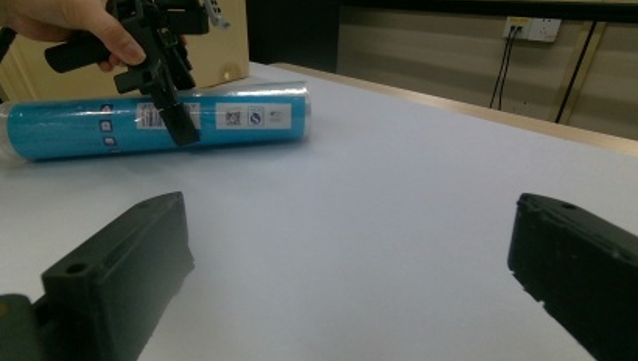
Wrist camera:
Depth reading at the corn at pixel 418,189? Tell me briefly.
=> I can't tell, because I don't see any corn.
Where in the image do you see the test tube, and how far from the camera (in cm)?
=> I can't find the test tube in this picture.
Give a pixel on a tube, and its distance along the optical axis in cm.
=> 73,129, 32.4 centimetres
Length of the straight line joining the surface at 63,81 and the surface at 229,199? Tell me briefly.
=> Close to 27.8 centimetres.
